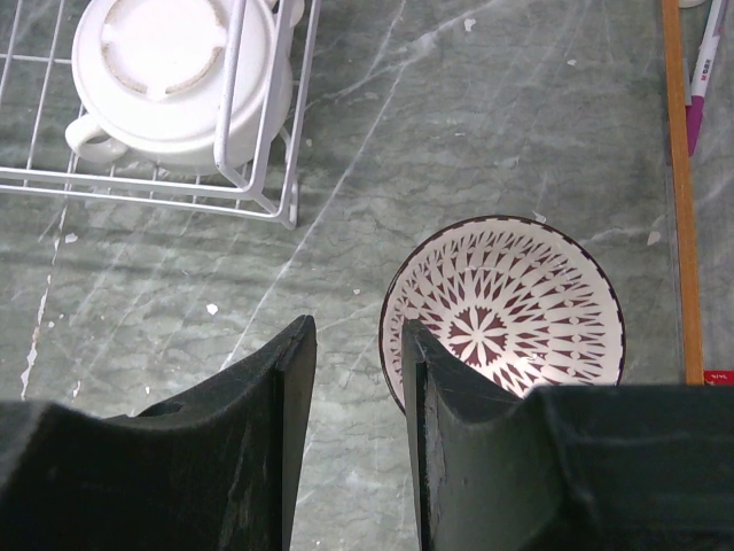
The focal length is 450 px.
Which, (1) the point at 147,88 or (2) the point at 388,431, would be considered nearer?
(1) the point at 147,88

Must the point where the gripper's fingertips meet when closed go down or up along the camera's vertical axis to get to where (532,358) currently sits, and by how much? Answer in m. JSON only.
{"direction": "down", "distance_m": 0.030}

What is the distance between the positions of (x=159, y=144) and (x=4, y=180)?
0.591ft

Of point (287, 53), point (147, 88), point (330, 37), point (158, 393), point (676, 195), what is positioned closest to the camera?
point (147, 88)

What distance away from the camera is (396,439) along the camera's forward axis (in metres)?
0.29

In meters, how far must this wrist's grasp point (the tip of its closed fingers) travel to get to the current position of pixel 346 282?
0.15

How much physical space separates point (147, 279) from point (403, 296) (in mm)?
188

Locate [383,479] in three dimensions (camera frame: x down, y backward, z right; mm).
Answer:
(133, -289, 5)

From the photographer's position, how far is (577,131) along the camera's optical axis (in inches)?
12.13

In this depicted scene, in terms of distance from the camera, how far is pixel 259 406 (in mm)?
83

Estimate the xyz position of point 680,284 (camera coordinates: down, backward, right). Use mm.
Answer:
(7, -272, 186)

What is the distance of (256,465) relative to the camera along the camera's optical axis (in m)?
0.08

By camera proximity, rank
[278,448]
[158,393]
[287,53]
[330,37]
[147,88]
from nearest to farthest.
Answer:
[278,448], [147,88], [287,53], [158,393], [330,37]

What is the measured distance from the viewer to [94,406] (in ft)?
0.98

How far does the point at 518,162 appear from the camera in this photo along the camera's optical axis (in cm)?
30.7

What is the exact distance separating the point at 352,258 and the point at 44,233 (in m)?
0.22

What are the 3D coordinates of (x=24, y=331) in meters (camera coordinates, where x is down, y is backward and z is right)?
(0.040, -0.304, -0.240)

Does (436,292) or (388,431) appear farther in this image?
(388,431)

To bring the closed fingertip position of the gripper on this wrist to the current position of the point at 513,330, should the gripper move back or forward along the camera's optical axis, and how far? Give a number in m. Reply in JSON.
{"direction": "forward", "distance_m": 0.102}

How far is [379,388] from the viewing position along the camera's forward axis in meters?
0.29

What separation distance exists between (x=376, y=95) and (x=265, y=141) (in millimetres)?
135

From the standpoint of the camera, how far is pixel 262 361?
10.3cm

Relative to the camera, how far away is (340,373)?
0.30 meters

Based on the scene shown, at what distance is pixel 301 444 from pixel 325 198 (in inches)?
8.16

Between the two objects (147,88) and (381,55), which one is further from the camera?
(381,55)

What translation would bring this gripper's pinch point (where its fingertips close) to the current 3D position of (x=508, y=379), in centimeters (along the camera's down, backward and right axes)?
(4.2, -9.7, 7.6)

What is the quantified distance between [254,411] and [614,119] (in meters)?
0.32
